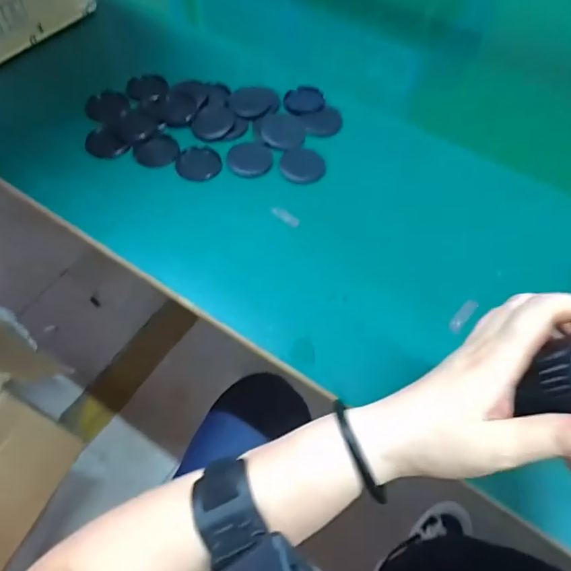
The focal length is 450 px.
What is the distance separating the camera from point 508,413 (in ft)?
0.774

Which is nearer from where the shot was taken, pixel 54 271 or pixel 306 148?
pixel 306 148

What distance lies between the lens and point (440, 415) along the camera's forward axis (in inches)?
9.39

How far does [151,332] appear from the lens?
1.183m

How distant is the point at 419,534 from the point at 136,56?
3.211 feet

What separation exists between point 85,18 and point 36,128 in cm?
23.8

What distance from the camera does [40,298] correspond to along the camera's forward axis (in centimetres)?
125.1

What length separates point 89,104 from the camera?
1.804 feet

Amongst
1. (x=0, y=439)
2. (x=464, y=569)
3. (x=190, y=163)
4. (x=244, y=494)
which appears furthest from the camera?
(x=464, y=569)

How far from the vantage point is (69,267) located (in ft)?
4.521

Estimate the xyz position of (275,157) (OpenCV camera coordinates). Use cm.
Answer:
(-1.2, -14.8, 52.3)

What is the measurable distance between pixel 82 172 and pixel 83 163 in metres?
0.012

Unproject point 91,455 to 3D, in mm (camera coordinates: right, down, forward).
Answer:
(-444, 390, 1038)

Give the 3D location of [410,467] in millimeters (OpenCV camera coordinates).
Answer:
(66, 97, 240)

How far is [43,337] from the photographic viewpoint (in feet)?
3.889

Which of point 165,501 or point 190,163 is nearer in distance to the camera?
point 165,501

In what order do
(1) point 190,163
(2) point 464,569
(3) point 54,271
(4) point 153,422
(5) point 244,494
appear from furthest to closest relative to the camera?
1. (3) point 54,271
2. (4) point 153,422
3. (2) point 464,569
4. (1) point 190,163
5. (5) point 244,494

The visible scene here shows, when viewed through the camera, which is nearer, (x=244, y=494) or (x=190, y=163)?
(x=244, y=494)

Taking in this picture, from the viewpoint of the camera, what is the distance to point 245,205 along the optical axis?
0.493m

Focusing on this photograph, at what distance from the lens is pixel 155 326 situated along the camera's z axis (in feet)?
3.892

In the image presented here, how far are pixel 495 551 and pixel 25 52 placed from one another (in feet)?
3.629

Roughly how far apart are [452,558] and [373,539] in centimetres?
14.8

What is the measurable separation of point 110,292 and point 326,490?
44.67 inches
